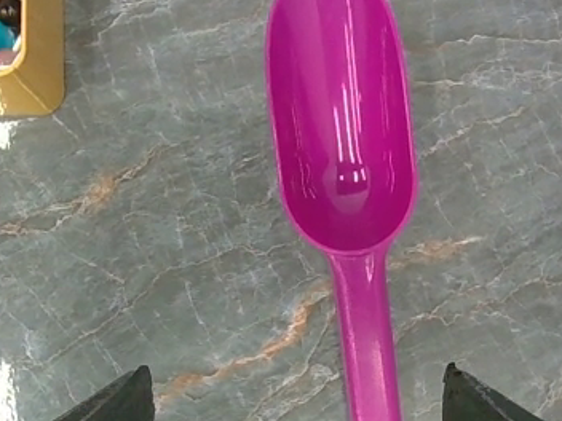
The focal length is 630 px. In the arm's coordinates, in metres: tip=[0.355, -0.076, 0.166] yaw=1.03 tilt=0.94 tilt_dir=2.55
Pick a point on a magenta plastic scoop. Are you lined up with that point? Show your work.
Magenta plastic scoop: at (334, 59)
Going straight down, the gripper lands at: (279, 367)
Offset right in the image ~ 0.022 m
Offset up in the image ~ 0.130 m
Image right, in the arm's axes = (cos(yaw), sin(yaw)) = (cos(1.03), sin(1.03)) = (0.515, 0.857)
Image up, in the arm's axes = (-sin(yaw), cos(yaw)) = (-0.857, 0.515)
Move = offset right * image right + offset up * image up = 0.022 * (0.515, 0.857) + 0.130 * (-0.857, 0.515) = (-0.100, 0.086) m
Goal = tip + move = (0.355, -0.076) + (-0.100, 0.086) = (0.255, 0.010) m
Distance to move = sqrt((-0.100)**2 + 0.086**2) = 0.132 m
Lined up (within 0.02 m)? 0.132 >= 0.02, so no
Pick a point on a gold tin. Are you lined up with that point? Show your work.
Gold tin: at (29, 88)
Going straight down, the gripper lands at: (279, 367)
Offset right in the image ~ -0.107 m
Offset up in the image ~ 0.120 m
Image right, in the arm's axes = (cos(yaw), sin(yaw)) = (cos(1.03), sin(1.03)) = (0.515, 0.857)
Image up, in the arm's axes = (-sin(yaw), cos(yaw)) = (-0.857, 0.515)
Move = offset right * image right + offset up * image up = -0.107 * (0.515, 0.857) + 0.120 * (-0.857, 0.515) = (-0.158, -0.030) m
Goal = tip + move = (0.355, -0.076) + (-0.158, -0.030) = (0.197, -0.106) m
Distance to move = sqrt((-0.158)**2 + (-0.030)**2) = 0.161 m
Lined up (within 0.02 m)? 0.161 >= 0.02, so no
